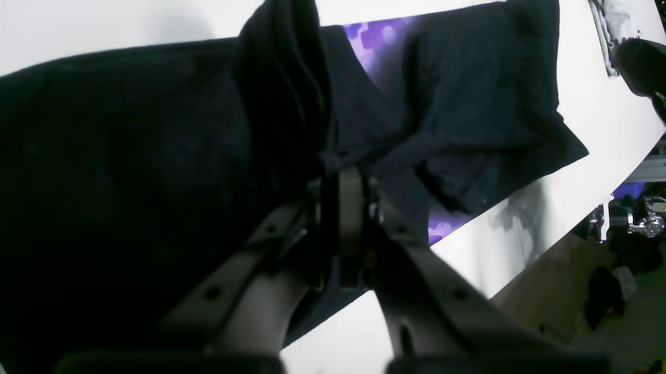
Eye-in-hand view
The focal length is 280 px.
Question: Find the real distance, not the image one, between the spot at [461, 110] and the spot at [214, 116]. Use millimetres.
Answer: Straight line: 191 millimetres.

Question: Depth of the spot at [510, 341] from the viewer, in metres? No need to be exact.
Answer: 0.05 metres from the camera.

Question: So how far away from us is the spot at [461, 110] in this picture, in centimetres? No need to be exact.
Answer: 23 centimetres.

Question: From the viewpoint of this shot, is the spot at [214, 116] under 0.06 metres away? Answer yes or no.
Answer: no

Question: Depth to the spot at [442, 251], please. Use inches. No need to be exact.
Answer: That's 9 inches.

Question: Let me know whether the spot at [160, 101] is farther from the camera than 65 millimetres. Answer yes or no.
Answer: yes

